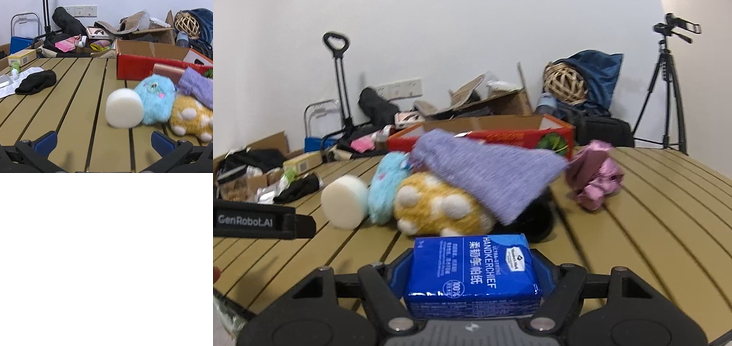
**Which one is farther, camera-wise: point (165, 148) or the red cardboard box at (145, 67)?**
red cardboard box at (145, 67)

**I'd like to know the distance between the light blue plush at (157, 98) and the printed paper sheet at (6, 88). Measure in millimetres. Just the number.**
379

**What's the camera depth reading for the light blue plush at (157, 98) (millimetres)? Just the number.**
223

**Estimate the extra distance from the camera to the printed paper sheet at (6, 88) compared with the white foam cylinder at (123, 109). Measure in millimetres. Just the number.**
124

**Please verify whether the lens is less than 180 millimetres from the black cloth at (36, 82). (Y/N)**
N

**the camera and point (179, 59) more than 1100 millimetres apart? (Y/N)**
N

